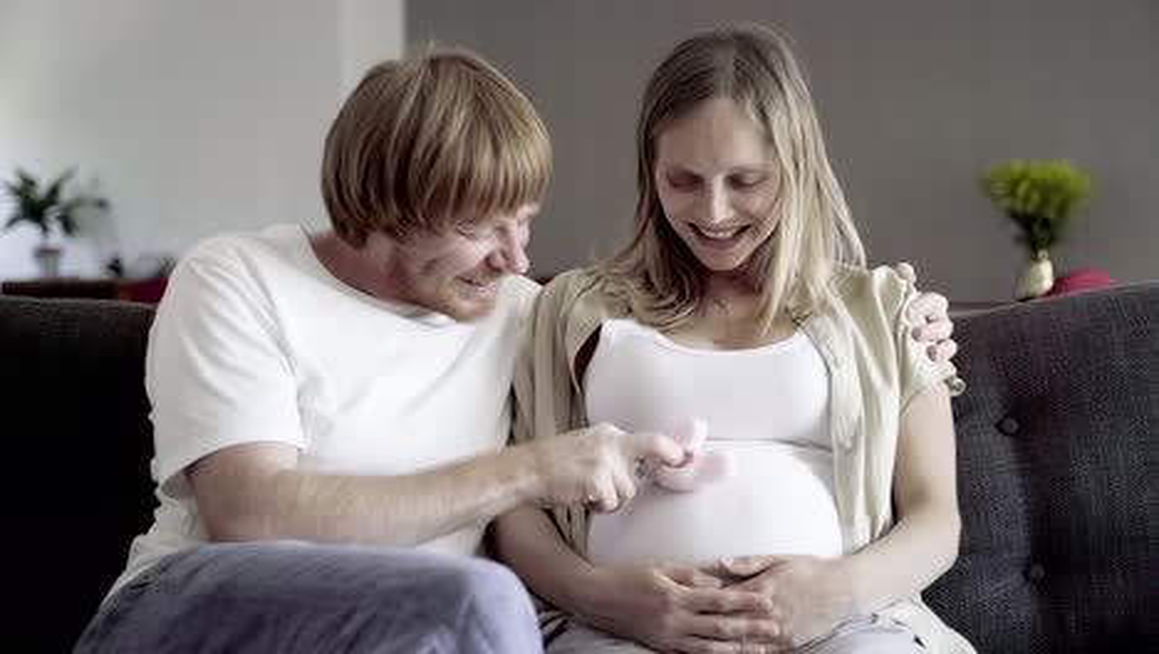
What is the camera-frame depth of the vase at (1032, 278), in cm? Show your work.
Opposite edges: (1038, 251), (1038, 297)
Physical size parallel to the image plane ≈ 16.8 cm
Size in the image = 297 - 251 = 46 px
Focal length ≈ 1380 px
Depth = focal length * physical size / size in the image = 1380 * 16.8 / 46 = 504.0 cm
